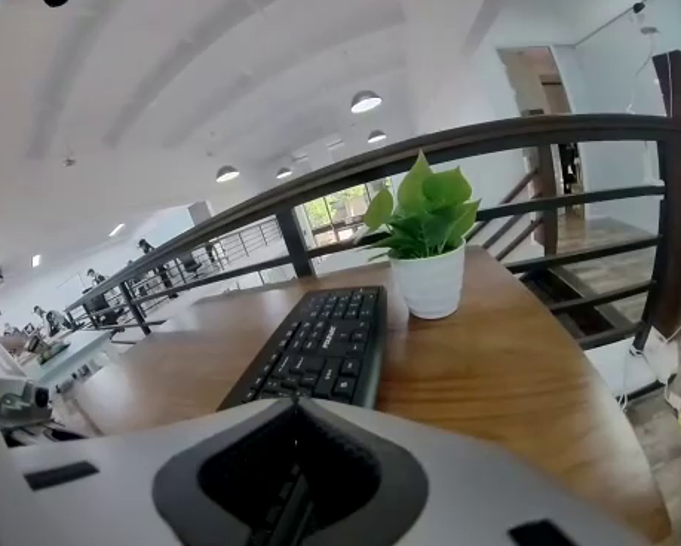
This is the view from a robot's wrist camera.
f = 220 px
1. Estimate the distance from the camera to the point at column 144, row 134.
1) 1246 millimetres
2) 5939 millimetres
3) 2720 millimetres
3) 2720 millimetres
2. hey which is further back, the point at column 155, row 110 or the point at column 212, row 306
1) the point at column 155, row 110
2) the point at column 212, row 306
1) the point at column 155, row 110
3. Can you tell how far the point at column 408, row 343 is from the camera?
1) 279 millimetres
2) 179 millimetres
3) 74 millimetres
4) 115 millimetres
1) 279 millimetres
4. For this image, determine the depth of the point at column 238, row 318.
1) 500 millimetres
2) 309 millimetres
1) 500 millimetres
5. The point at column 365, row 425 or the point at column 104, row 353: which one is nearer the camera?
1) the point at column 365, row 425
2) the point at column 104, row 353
1) the point at column 365, row 425
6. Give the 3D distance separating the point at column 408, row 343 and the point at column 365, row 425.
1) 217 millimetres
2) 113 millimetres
1) 217 millimetres
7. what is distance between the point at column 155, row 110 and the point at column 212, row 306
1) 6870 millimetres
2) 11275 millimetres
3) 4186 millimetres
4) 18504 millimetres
3) 4186 millimetres
